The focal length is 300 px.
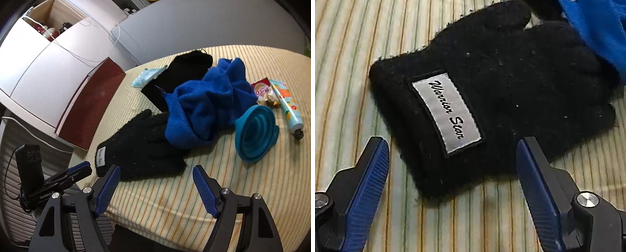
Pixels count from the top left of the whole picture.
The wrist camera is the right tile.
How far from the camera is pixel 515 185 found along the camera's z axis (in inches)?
7.06

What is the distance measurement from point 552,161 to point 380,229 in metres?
0.119

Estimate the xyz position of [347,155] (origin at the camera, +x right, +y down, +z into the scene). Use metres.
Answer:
(-0.062, 0.017, 0.142)

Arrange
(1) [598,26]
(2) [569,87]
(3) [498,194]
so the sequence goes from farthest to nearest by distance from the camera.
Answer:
(1) [598,26] > (2) [569,87] > (3) [498,194]

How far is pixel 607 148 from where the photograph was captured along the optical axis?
0.749 ft

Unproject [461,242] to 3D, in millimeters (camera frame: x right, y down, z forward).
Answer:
(-4, 64, 153)

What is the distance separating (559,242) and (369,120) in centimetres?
11.7

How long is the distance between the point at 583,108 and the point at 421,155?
127 mm

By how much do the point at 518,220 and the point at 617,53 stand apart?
15.4cm

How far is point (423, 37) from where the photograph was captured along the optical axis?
187 millimetres

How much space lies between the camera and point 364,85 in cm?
15.8

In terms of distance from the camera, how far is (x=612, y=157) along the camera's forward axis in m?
0.228

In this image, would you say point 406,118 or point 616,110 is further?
point 616,110

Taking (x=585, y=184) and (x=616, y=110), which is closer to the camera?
(x=585, y=184)

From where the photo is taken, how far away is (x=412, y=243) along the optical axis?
0.142m

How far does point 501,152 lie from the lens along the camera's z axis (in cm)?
16.2

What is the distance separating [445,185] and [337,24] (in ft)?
0.377

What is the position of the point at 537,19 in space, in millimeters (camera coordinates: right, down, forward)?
(60, -92, 244)

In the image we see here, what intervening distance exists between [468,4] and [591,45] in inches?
4.37

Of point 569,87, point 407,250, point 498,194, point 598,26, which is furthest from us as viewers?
point 598,26

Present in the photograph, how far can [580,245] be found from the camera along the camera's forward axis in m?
0.069

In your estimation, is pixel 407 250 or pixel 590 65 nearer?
pixel 407 250

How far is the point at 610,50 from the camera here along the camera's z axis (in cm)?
22.1
